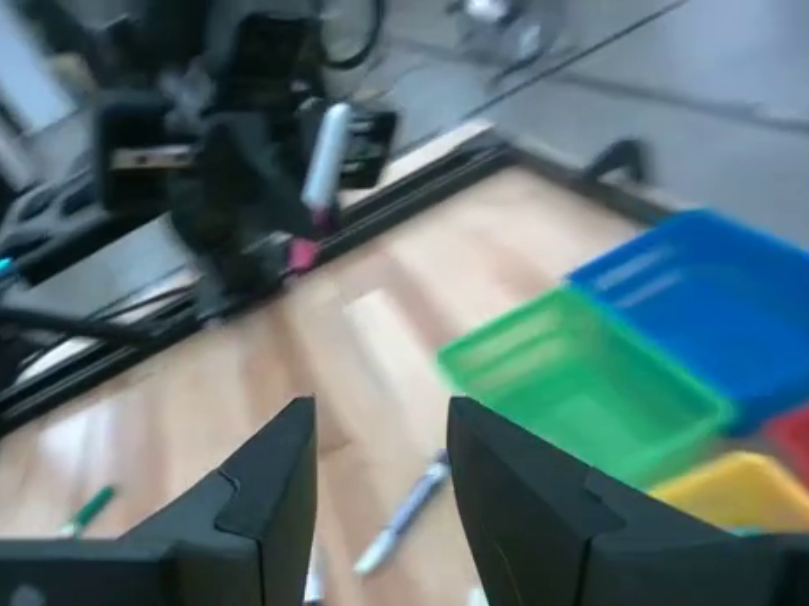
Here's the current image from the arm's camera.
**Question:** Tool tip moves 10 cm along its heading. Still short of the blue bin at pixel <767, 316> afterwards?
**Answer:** yes

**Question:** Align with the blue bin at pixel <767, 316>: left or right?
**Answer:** right

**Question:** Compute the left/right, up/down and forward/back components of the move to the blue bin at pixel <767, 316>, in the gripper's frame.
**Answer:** 28.8 cm right / 7.8 cm down / 26.3 cm forward

